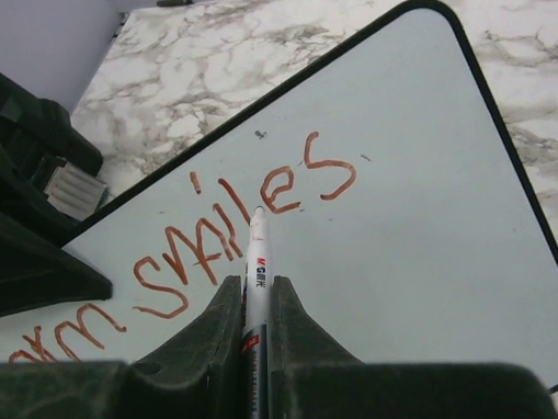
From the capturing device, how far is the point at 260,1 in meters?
0.701

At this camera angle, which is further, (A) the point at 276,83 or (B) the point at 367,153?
(A) the point at 276,83

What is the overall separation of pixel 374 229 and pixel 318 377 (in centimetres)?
23.1

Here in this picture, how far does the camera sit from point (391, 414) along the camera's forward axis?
0.105 ft

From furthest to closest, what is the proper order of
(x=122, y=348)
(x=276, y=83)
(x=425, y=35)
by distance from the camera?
(x=276, y=83)
(x=122, y=348)
(x=425, y=35)

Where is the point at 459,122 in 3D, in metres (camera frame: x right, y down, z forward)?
(0.100, -0.048, 0.239)

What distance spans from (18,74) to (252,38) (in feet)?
1.344

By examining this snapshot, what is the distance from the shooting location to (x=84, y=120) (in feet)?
2.439

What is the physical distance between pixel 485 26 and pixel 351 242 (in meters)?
0.400

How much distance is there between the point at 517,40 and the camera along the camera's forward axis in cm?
49.0

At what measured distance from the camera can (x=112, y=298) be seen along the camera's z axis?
0.267 meters

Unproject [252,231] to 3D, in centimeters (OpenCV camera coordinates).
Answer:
(-1.0, 0.9, 16.8)

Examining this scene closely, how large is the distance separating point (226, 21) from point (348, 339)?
595 millimetres

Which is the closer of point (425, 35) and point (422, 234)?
point (425, 35)

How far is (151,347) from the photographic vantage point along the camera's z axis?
10.85 inches

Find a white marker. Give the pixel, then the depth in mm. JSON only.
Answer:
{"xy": [258, 250], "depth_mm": 154}

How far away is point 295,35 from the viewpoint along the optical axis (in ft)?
2.079

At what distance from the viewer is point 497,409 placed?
3.2cm
